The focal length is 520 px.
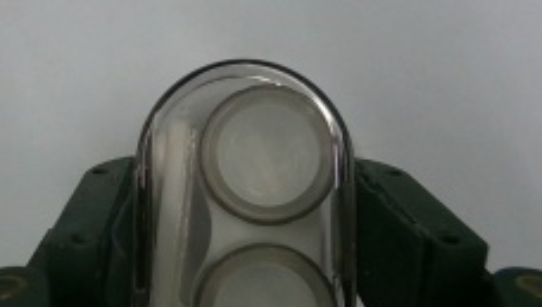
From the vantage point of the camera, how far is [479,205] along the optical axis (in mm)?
123

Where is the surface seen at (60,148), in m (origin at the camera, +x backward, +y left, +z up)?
(-0.114, 0.049, 0.001)

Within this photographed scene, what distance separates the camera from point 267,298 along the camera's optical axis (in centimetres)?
8.1

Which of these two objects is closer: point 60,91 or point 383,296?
point 383,296

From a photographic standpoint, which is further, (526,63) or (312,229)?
(526,63)

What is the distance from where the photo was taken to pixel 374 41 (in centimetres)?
12.5

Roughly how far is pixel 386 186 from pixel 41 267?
0.175 ft

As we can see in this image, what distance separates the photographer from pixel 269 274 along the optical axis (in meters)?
0.081

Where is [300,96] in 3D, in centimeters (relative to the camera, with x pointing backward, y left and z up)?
(-8.7, -0.5, 0.9)

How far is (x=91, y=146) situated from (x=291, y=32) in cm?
5.4

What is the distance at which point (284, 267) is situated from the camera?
0.081 meters

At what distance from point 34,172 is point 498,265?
106 millimetres

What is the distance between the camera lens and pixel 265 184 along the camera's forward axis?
8.4 centimetres

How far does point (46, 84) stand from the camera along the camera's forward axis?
116mm

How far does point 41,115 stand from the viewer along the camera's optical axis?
11.5 cm

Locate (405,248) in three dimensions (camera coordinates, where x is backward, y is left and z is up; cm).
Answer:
(-7.5, -1.8, -1.3)

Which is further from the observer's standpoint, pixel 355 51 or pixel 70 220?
pixel 355 51

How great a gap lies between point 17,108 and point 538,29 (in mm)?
123

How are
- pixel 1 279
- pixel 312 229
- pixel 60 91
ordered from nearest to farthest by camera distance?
pixel 1 279 < pixel 312 229 < pixel 60 91

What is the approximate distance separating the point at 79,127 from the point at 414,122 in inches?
3.03

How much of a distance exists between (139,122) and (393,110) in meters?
0.058

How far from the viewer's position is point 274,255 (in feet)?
0.266

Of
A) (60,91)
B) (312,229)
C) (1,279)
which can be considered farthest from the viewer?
(60,91)
